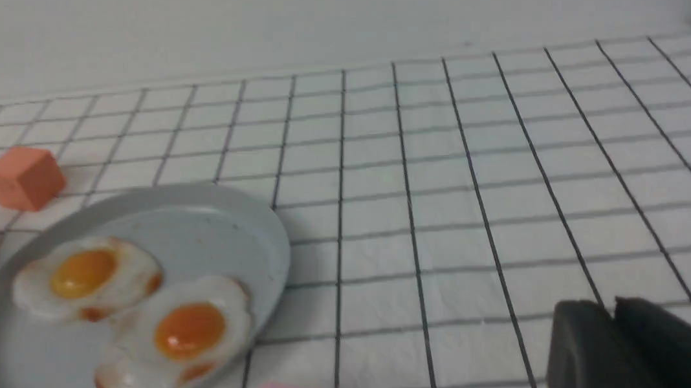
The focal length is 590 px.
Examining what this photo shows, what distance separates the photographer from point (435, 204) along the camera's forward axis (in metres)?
0.39

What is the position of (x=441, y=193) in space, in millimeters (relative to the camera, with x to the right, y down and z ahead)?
(66, -1, 401)

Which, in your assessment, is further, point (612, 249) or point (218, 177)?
point (218, 177)

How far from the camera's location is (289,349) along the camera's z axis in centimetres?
31.7

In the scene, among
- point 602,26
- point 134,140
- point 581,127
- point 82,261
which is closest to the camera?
point 82,261

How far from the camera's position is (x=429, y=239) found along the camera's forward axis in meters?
0.37

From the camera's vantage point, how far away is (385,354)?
0.31 metres

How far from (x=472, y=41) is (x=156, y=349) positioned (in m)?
0.40

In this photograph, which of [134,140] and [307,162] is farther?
[134,140]

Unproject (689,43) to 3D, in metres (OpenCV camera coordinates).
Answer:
(0.304, -0.134, 0.513)

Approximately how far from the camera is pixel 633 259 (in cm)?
33.2

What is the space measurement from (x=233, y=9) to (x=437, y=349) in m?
0.38

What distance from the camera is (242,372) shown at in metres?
0.31

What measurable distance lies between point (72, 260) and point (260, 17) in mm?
283

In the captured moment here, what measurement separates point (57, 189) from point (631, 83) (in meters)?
0.46

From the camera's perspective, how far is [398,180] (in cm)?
41.8

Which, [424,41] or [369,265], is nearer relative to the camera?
[369,265]

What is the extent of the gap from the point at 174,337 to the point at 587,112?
34.1 centimetres

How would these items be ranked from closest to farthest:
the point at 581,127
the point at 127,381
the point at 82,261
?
1. the point at 127,381
2. the point at 82,261
3. the point at 581,127

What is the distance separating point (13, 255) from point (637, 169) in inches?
16.18

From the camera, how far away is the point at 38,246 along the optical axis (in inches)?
15.37

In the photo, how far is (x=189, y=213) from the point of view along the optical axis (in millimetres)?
417

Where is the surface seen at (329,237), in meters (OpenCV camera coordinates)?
(-0.011, 0.028, 0.382)
